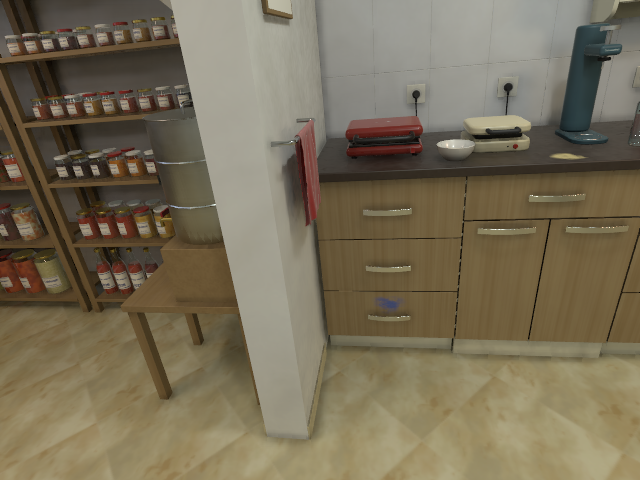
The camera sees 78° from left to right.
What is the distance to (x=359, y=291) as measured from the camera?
65.96 inches

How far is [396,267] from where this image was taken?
156.3cm

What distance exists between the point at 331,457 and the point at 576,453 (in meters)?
0.82

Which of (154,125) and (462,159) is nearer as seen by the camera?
(154,125)

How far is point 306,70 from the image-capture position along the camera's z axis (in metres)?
1.52

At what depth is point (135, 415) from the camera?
1626 millimetres

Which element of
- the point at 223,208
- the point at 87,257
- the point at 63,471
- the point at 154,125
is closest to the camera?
the point at 223,208

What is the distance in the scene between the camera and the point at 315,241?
164.8 centimetres

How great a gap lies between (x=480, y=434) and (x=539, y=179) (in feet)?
3.05

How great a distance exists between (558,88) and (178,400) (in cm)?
214.7

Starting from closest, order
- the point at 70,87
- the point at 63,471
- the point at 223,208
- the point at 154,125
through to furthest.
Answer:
the point at 223,208 < the point at 154,125 < the point at 63,471 < the point at 70,87

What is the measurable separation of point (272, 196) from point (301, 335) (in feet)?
1.81

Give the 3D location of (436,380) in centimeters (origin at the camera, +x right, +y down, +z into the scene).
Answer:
(49.0, 59.0, 164.8)

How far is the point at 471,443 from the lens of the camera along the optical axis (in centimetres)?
138.1

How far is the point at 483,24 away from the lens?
1671mm

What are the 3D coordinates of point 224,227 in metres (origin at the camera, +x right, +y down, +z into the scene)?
(-0.267, -0.035, 1.095)

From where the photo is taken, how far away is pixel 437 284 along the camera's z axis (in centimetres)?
160.4

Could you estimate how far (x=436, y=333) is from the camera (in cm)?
171.5

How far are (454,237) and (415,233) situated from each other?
15.0 centimetres

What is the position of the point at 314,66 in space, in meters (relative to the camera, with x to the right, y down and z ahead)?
(-0.024, -0.748, 1.691)

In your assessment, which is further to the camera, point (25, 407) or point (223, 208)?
point (25, 407)

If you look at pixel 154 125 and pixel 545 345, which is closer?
pixel 154 125

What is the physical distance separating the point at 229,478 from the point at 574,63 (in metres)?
1.97
